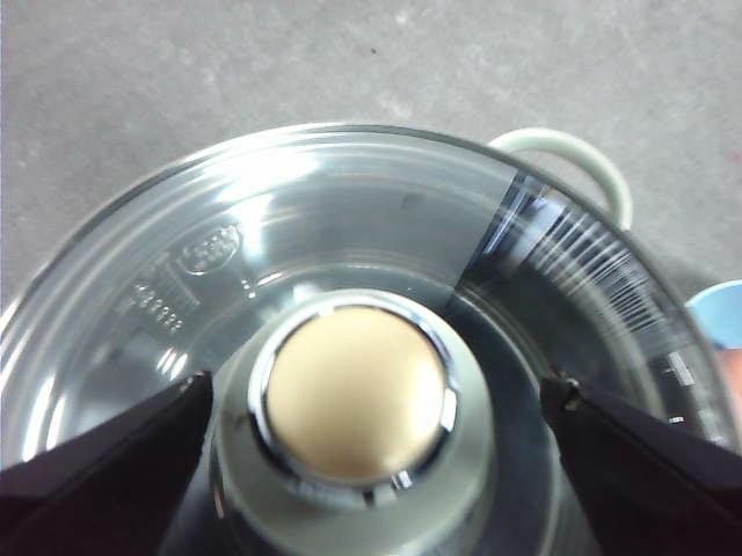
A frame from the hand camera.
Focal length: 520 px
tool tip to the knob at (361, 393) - 0.5 inches
